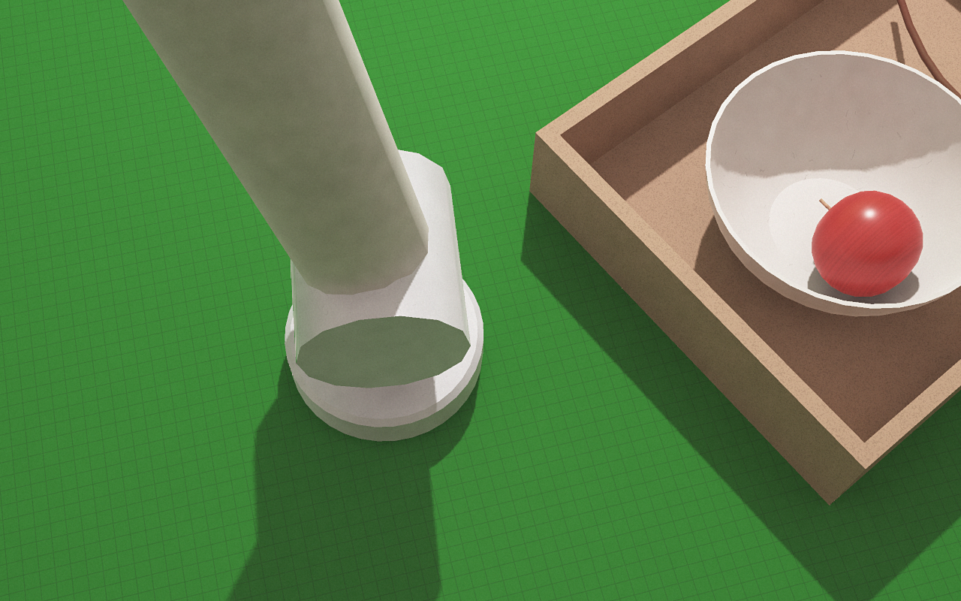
Guess how far the bowl located at (x=832, y=155) is from the lens. Round it.

34 inches.

Guess how far the spot at pixel (x=108, y=80) is from the lens. Round it.

35 inches.

Guess how far the spot at pixel (x=730, y=263) is from the lens. Round it.

33 inches.

Guess how far the spot at pixel (x=697, y=190) is from the lens. Round it.

34 inches.

Guess how far the spot at pixel (x=929, y=309) is from the lens. Round it.

32 inches.

Guess how far the spot at pixel (x=281, y=72) is from the lens. Round it.

18 inches.

Report the depth value at the spot at pixel (x=164, y=262). Round it.

33 inches.

